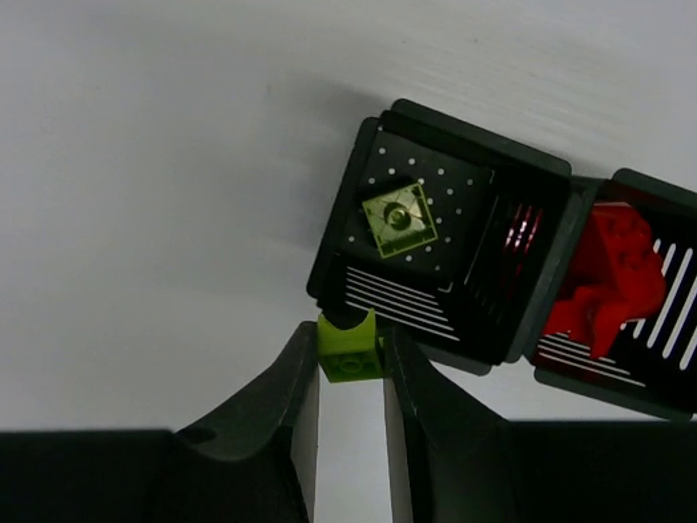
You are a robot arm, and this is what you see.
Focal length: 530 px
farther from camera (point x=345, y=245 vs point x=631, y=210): Point x=345, y=245.
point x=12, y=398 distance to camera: 31.6 centimetres.
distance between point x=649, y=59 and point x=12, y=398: 41.3 centimetres.
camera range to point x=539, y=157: 18.3 centimetres.
